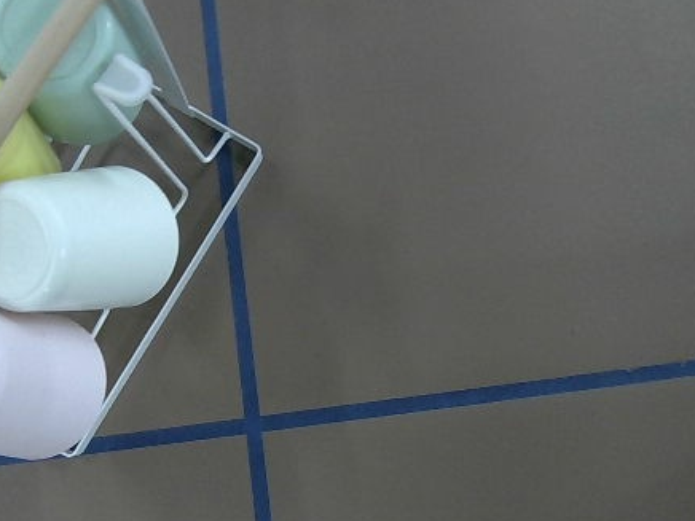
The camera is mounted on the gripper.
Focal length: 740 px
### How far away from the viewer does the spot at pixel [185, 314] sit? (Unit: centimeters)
47.0 cm

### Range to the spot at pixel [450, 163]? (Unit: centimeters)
49.3 cm

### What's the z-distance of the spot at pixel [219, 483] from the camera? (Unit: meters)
0.449 m

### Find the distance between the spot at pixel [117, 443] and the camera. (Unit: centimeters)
45.3 cm

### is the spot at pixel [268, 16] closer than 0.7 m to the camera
Yes

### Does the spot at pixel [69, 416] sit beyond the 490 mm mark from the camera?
No

